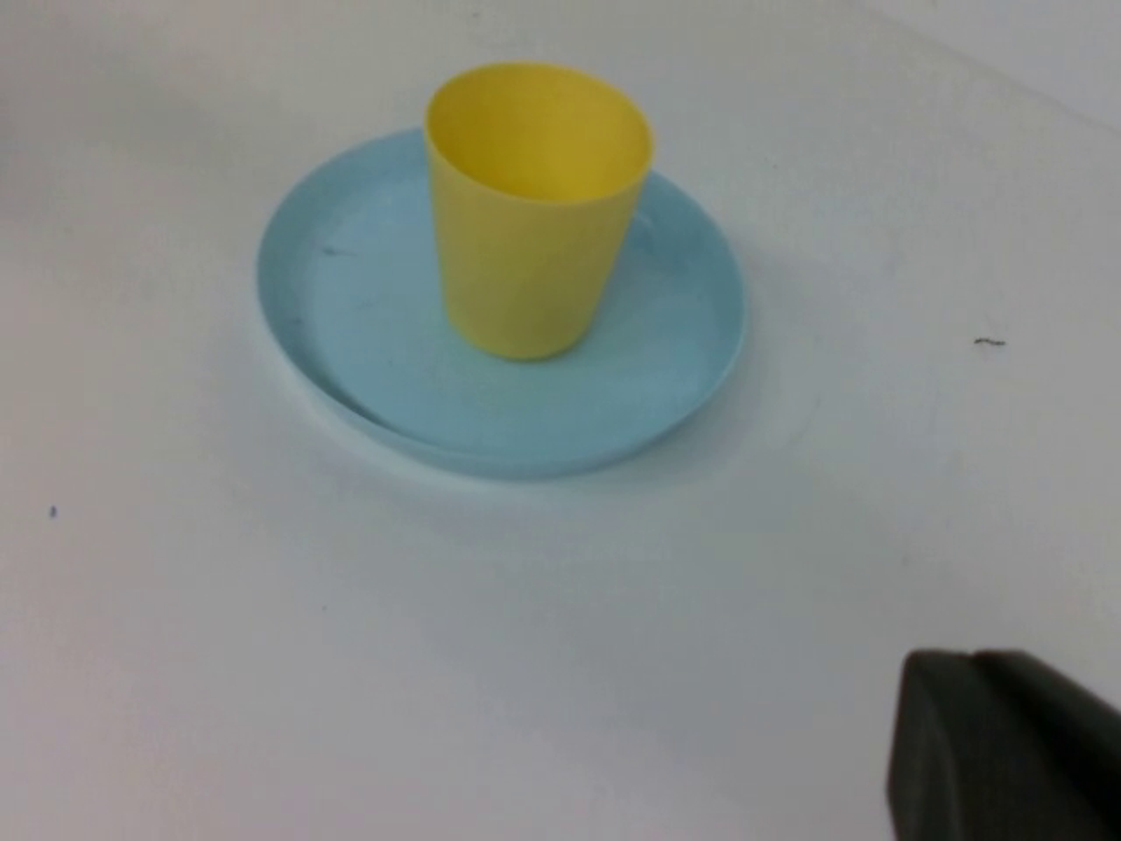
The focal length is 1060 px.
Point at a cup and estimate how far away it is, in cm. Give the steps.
Location: (538, 149)
Opposite edges: (539, 63), (539, 358)
Size in pixels = 358 - 63 = 295 px
True size ≈ 10.0 cm
Distance from the camera = focal length · true size / size in pixels = 1060 · 10.0 / 295 = 35.9 cm
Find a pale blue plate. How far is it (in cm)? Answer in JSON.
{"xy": [347, 284], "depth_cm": 39.0}
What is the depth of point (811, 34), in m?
0.531
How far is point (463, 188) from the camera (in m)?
0.315
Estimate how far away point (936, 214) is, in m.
0.453
